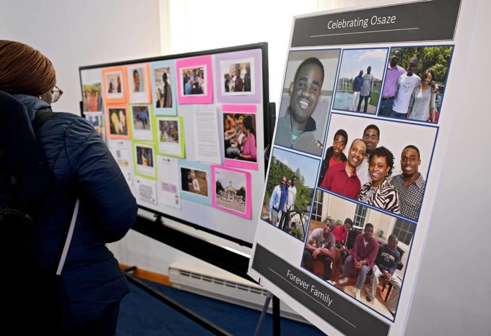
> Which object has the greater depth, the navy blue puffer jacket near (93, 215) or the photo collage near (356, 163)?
Given the navy blue puffer jacket near (93, 215) and the photo collage near (356, 163), the farther one from the lens is the navy blue puffer jacket.
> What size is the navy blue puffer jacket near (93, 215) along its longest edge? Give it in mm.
The real-world length of the navy blue puffer jacket near (93, 215) comes to approximately 702 mm.
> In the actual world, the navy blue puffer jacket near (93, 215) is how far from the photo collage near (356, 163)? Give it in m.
The navy blue puffer jacket near (93, 215) and the photo collage near (356, 163) are 0.94 m apart.
